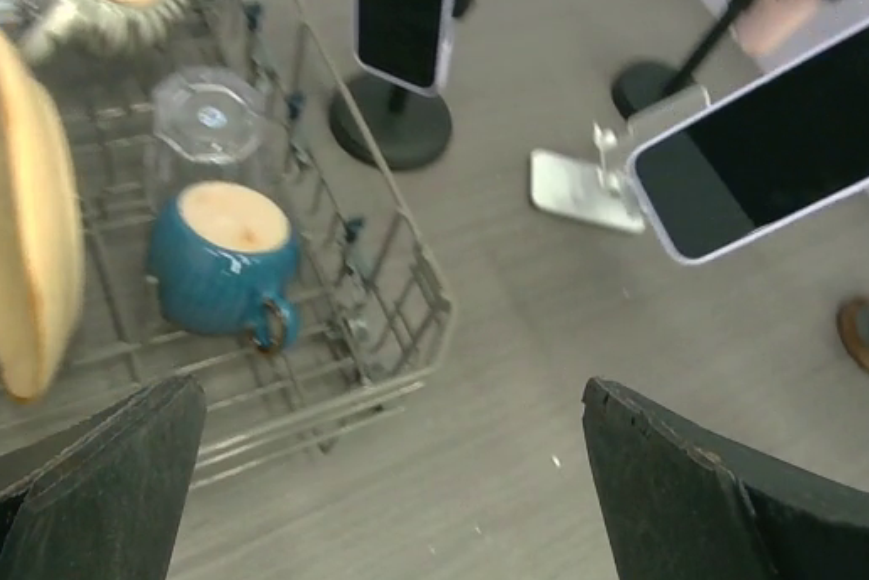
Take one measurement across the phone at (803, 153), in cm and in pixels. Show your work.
Actual span ≈ 7.6 cm
Endpoints: (762, 77), (831, 205)
Span in the image = √((831 − 762)² + (205 − 77)²) = 145 px
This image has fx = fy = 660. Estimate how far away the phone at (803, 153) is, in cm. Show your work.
Distance = focal length × actual span / span in the image = 660 × 7.6 / 145 = 34.6 cm
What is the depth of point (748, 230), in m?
0.351
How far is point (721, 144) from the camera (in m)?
0.357
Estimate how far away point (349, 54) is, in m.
0.622
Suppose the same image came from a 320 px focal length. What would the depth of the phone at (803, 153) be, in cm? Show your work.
Distance = focal length × actual span / span in the image = 320 × 7.6 / 145 = 16.8 cm
